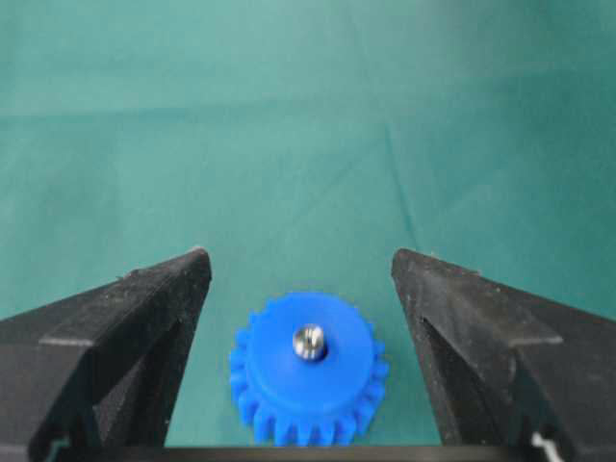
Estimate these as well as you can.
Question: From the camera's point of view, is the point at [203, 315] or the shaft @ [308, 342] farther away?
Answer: point at [203, 315]

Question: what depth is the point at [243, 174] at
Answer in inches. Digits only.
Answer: 13.5

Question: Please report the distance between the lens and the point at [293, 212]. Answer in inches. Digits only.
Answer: 13.0

